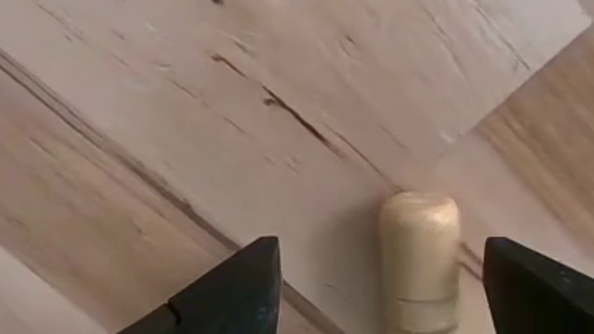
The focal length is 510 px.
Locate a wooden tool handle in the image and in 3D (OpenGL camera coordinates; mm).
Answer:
(417, 297), at (25, -27, -104)

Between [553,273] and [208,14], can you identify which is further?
[208,14]

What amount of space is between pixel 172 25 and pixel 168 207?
0.136 ft

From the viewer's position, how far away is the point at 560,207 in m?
0.114

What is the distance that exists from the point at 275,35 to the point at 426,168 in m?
0.044

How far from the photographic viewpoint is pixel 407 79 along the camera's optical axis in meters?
0.109

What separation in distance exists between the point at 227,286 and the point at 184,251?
4.7cm

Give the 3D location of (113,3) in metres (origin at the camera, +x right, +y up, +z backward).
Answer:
(-0.038, 0.034, -0.110)

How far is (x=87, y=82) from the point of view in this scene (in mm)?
116

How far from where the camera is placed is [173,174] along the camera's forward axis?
12.0cm

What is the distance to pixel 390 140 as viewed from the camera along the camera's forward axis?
113mm

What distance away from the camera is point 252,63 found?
0.364 feet

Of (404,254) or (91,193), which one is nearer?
(404,254)

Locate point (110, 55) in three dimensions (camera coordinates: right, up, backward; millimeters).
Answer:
(-40, 24, -113)

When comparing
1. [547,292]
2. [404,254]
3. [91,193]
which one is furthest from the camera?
[91,193]

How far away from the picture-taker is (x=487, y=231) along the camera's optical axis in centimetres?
11.6

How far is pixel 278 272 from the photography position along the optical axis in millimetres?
106

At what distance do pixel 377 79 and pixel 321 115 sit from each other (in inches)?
0.58
